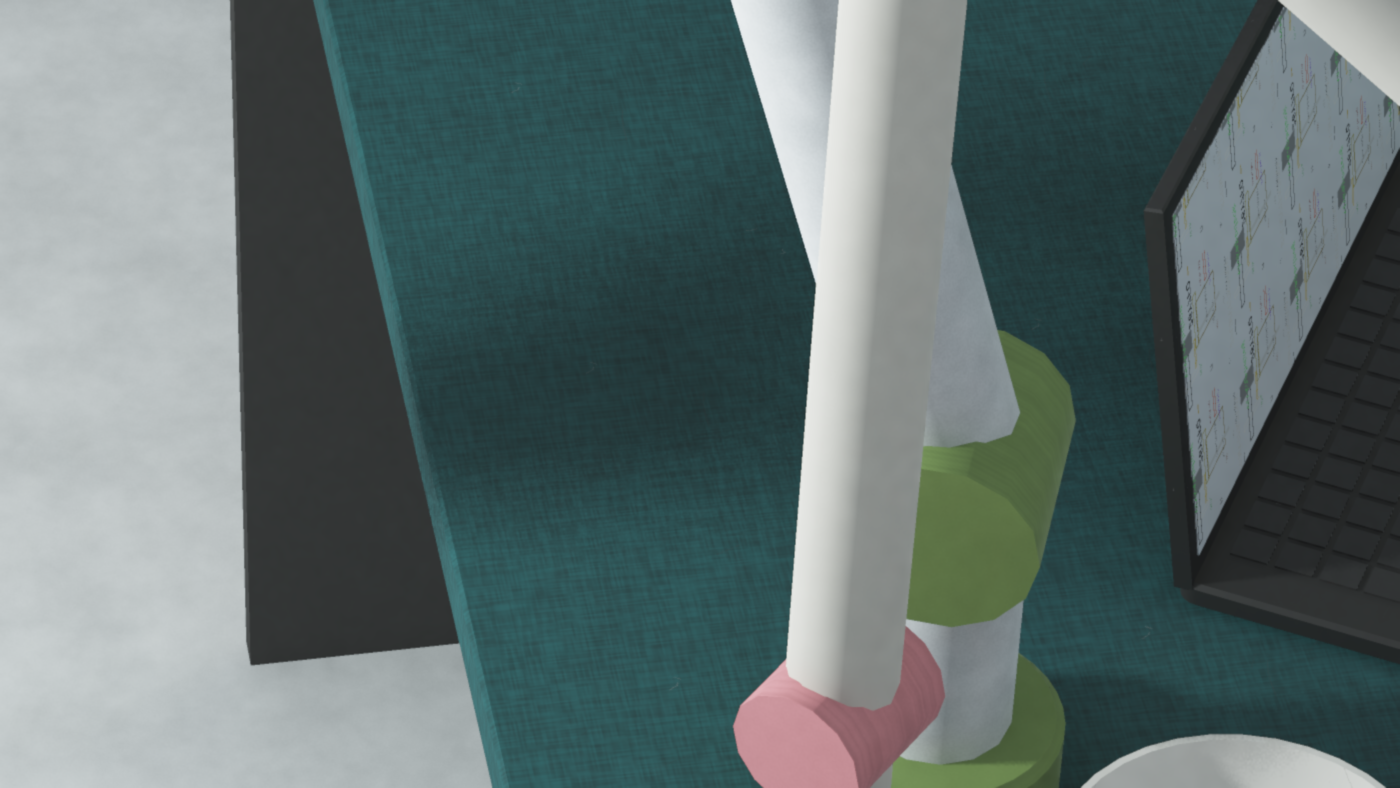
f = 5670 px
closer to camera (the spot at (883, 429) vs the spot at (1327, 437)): the spot at (883, 429)
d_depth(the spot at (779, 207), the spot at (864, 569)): 0.6 m
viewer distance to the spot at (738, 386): 2.4 m
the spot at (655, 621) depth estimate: 2.3 m
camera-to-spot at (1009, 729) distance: 2.2 m
